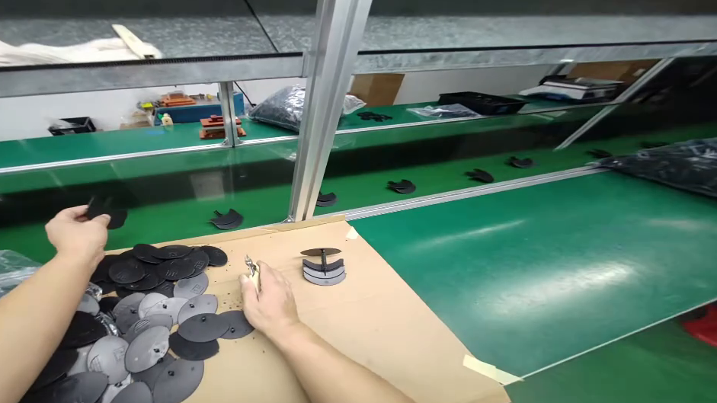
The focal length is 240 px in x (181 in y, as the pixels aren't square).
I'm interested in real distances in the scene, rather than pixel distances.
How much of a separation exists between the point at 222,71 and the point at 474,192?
0.77m

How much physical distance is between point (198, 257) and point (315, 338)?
0.869 ft

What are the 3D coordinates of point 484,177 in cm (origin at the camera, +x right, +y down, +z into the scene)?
(34.6, -8.7, 96.6)

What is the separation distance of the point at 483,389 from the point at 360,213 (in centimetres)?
41.4

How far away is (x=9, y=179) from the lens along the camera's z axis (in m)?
1.03

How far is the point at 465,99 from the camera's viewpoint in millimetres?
1815

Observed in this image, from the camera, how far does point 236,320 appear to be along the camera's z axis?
0.31 metres

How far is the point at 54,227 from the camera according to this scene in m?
0.18

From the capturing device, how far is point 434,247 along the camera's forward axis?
1.981ft

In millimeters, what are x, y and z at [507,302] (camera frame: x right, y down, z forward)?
(237, 233, 523)

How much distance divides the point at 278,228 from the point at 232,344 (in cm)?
29.8

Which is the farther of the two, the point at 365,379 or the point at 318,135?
the point at 318,135

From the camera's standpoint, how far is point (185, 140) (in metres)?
1.11

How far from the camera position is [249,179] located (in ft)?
4.93

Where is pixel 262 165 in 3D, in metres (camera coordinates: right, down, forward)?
(-0.533, -0.288, 1.361)

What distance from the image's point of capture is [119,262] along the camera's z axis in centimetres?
29.0

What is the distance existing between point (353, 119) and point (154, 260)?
1305mm

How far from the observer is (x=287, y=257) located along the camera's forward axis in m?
0.44

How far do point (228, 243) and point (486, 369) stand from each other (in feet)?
1.52
